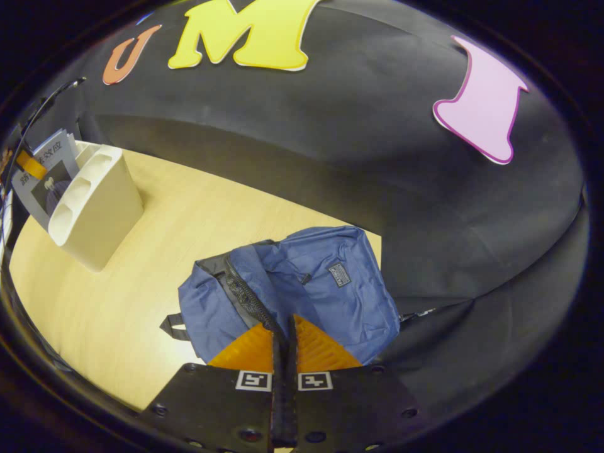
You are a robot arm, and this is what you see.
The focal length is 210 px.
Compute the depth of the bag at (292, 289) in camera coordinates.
32.1 cm

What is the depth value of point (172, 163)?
47.7 cm

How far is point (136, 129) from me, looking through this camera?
36.9 cm

